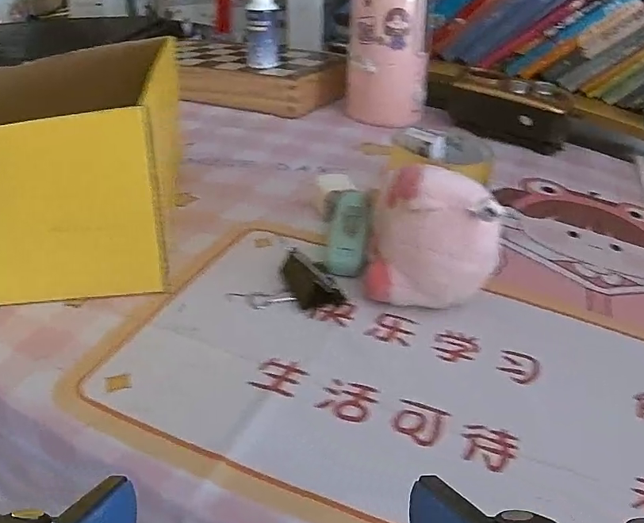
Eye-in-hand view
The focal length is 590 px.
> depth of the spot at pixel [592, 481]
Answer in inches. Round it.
10
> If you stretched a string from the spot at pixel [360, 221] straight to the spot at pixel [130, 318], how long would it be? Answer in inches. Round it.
6
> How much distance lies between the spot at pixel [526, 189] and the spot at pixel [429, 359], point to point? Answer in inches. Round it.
11
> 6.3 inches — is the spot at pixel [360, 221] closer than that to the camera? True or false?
false
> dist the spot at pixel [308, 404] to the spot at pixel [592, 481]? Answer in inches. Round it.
6
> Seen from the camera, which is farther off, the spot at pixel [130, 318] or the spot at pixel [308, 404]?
spot at pixel [130, 318]
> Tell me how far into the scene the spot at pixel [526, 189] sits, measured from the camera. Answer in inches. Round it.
21
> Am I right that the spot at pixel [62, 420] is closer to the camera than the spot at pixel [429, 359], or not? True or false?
true
